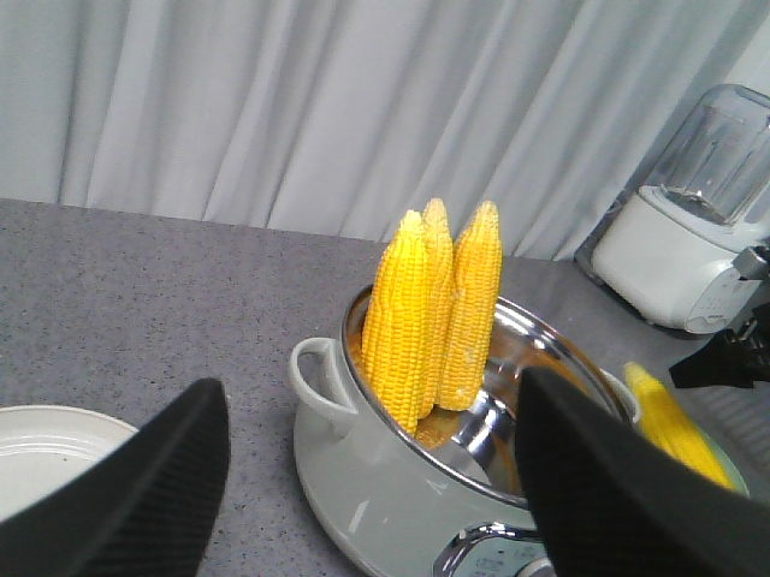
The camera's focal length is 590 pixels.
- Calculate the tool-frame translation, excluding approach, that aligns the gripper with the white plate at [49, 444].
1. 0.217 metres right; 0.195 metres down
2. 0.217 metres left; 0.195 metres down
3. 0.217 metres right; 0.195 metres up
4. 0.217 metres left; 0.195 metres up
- 2. 0.217 metres left; 0.195 metres down
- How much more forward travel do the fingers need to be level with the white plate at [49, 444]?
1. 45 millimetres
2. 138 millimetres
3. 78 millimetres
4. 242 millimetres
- 4. 242 millimetres
